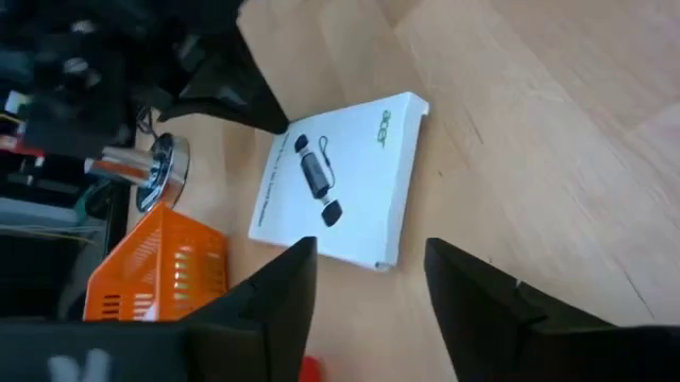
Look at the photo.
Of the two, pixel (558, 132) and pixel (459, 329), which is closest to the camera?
Pixel (459, 329)
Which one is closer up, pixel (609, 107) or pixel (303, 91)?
Pixel (609, 107)
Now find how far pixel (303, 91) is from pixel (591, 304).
22.2 cm
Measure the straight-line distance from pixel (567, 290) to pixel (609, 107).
6.7 cm
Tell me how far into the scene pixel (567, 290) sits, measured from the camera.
11.6 cm
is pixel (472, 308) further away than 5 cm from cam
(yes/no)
Yes
